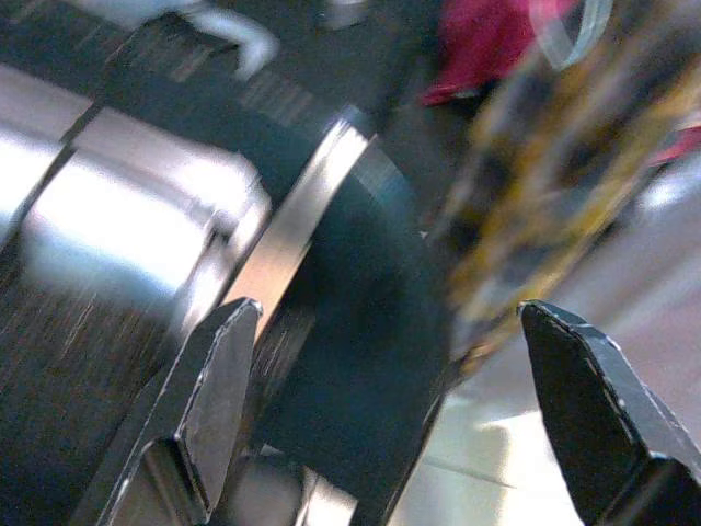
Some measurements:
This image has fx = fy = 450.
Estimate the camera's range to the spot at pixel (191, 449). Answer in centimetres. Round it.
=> 7 centimetres.
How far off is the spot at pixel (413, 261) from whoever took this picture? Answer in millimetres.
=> 262 millimetres.
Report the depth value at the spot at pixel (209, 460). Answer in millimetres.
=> 77 millimetres.
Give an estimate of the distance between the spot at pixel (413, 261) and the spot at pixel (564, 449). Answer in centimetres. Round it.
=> 18 centimetres.
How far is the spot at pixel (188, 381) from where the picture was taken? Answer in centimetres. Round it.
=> 8 centimetres.
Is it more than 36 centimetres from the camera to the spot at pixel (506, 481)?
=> Yep.
